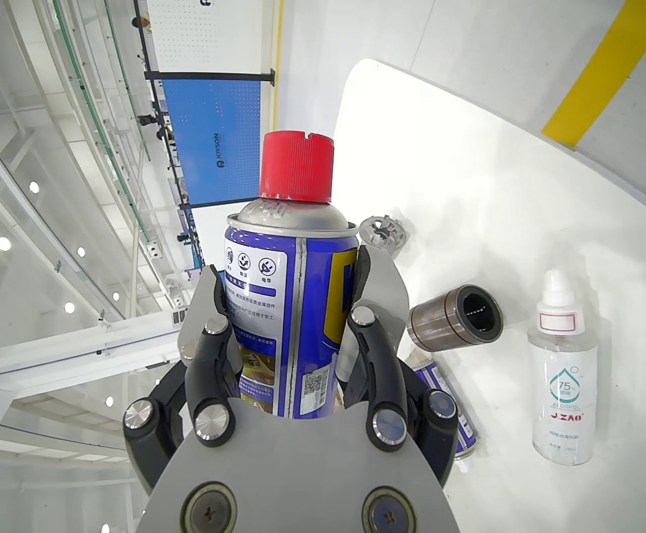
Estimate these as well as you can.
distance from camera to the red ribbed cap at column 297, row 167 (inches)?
Roughly 3.9 inches from the viewpoint.
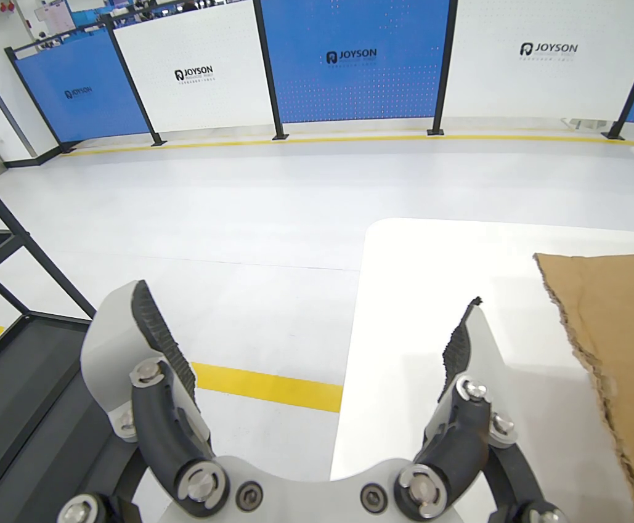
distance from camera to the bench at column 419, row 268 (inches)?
Roughly 16.1 inches from the viewpoint.
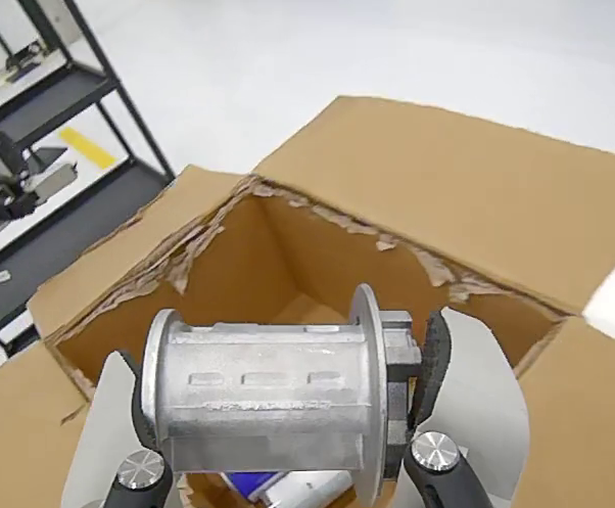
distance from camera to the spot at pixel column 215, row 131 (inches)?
Roughly 98.4 inches from the viewpoint.
